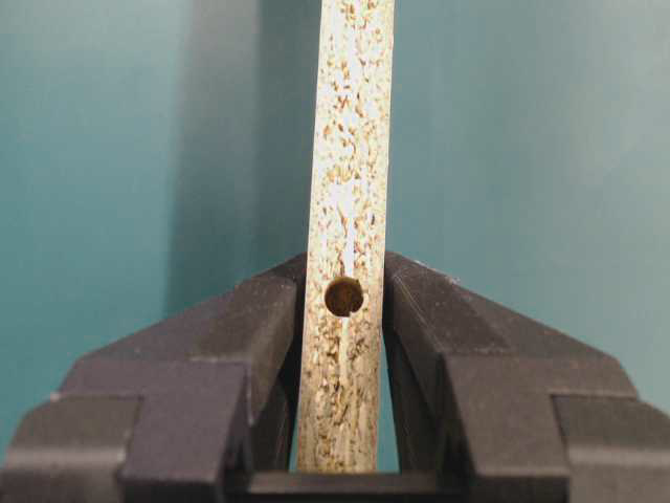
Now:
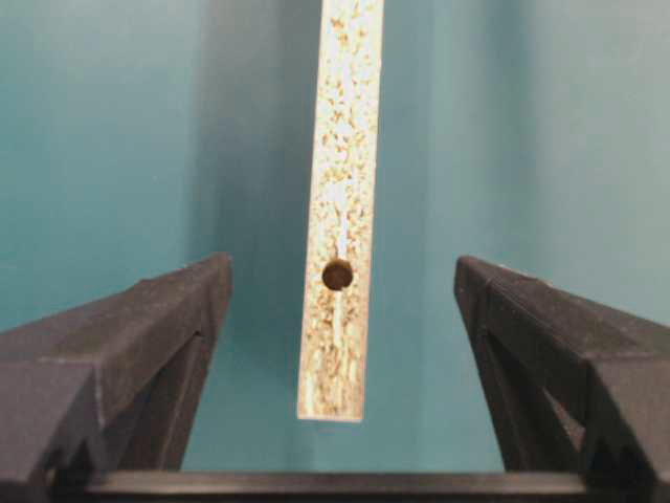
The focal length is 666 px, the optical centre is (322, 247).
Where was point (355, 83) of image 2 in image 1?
[362, 62]
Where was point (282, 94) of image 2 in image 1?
[277, 84]
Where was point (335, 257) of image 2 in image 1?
[340, 274]
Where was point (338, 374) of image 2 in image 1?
[345, 421]
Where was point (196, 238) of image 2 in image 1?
[178, 251]
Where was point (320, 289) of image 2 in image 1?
[323, 315]
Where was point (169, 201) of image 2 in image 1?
[146, 209]
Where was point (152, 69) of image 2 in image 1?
[127, 57]
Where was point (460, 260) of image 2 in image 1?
moved
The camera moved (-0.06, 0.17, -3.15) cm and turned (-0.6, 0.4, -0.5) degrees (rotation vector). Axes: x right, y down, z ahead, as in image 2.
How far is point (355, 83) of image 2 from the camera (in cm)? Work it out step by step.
Same point in image 1: (362, 62)
Lens distortion: small
Without the rotation = (362, 62) rotated by (0.6, -0.4, 0.5) degrees = (359, 55)
Parallax in y = 55 - 83 = -28 px
Pixels from centre = 55 - 247 = -192 px
Depth = (focal length × move down - pixels from centre × move ahead) / parallax = (666 × 0.17 - (-192) × (-3.15)) / (-28) = (113.22 - 604.8) / (-28) = -491.58 / (-28) = 17.6 cm
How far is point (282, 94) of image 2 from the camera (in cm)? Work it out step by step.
Same point in image 1: (277, 84)
Lens distortion: small
Without the rotation = (277, 84) rotated by (0.6, -0.4, 0.5) degrees = (274, 76)
Parallax in y = 76 - 94 = -18 px
Pixels from centre = 76 - 247 = -171 px
Depth = (focal length × move down - pixels from centre × move ahead) / parallax = (666 × 0.17 - (-171) × (-3.15)) / (-18) = (113.22 - 538.65) / (-18) = -425.43 / (-18) = 23.6 cm
